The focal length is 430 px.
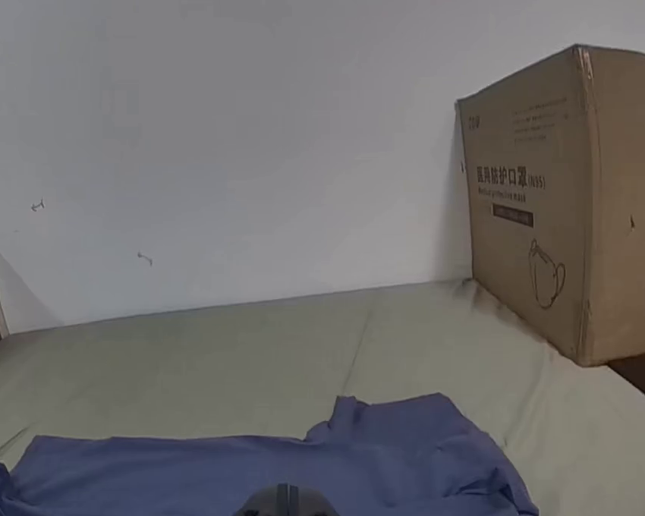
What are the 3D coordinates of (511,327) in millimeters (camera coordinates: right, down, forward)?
(377, 129, 800)

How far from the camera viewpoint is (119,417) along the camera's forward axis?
594 mm

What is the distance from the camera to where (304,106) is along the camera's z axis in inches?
44.29

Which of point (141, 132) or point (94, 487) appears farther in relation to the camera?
point (141, 132)

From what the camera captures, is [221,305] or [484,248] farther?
[221,305]

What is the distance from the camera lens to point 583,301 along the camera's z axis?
23.98 inches

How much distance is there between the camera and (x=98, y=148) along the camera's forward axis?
1126 mm

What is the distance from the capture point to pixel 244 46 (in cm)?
108.8

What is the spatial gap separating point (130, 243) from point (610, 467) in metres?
1.226

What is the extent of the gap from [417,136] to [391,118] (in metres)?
0.086

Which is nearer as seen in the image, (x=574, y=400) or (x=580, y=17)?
(x=574, y=400)

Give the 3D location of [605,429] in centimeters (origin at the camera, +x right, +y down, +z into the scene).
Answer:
(35.9, 20.0, 43.8)

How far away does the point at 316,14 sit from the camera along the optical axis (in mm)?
1074

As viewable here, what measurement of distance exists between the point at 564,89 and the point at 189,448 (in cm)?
75.7

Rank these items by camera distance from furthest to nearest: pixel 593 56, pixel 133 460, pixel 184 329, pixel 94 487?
pixel 184 329 → pixel 593 56 → pixel 133 460 → pixel 94 487

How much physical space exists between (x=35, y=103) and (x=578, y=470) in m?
1.532

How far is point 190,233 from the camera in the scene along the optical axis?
3.872 ft

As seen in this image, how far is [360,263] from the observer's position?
3.965ft

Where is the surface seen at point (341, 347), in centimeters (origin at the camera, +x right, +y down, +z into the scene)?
(3.6, 16.7, 79.5)

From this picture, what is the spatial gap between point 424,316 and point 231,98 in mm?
754

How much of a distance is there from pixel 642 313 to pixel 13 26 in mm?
1781

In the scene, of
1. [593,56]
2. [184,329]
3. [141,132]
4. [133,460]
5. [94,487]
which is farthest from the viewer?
[141,132]

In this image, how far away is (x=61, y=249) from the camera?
117.4 cm
